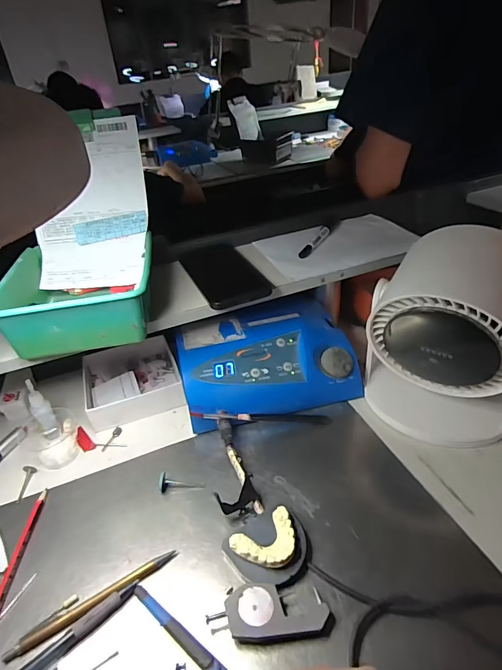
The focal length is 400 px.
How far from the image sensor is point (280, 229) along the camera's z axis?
2.087ft

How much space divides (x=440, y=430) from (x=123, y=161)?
0.503 metres

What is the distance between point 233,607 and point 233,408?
21.1 cm

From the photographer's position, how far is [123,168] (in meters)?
0.500

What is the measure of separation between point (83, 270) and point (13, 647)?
39.6 cm

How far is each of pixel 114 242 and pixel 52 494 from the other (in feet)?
1.030

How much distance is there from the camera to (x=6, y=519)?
0.408m

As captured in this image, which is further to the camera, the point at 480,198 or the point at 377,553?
the point at 480,198

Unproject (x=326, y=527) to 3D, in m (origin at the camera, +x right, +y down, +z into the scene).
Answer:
(0.071, 0.183, 0.388)

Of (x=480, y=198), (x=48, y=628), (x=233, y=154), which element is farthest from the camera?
(x=233, y=154)

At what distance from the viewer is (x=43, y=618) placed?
33.0 cm

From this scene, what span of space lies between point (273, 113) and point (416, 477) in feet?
6.816

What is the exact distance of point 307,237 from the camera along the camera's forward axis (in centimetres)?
61.0

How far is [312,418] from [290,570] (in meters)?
0.185

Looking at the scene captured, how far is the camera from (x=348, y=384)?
1.696 feet

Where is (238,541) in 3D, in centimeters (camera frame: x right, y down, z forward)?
(-1.2, 18.2, 35.7)

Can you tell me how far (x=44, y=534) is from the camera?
0.393 meters

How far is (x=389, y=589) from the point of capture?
340 mm

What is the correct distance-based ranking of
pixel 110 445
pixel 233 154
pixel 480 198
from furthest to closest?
pixel 233 154, pixel 480 198, pixel 110 445

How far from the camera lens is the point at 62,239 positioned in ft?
1.689

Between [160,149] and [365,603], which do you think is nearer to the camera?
[365,603]

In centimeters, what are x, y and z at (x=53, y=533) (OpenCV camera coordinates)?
(-19.7, 19.7, 39.3)
